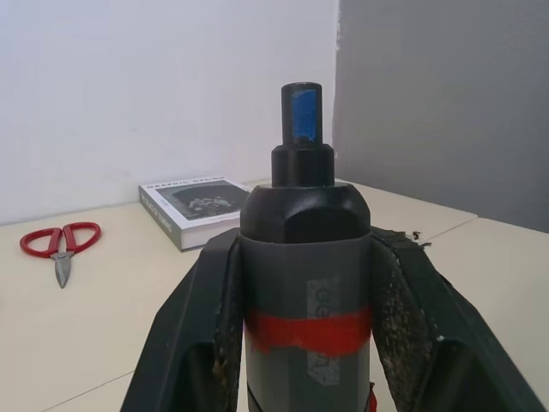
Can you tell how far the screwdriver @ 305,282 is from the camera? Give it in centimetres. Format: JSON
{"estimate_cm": 7.7}
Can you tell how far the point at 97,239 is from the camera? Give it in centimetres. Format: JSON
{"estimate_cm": 42.2}
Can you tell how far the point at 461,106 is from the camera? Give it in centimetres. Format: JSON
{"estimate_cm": 59.4}
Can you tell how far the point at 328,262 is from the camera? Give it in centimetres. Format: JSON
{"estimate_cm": 7.7}
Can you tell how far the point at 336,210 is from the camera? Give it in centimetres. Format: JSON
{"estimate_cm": 7.8}
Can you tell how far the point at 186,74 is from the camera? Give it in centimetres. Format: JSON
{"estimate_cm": 57.4}
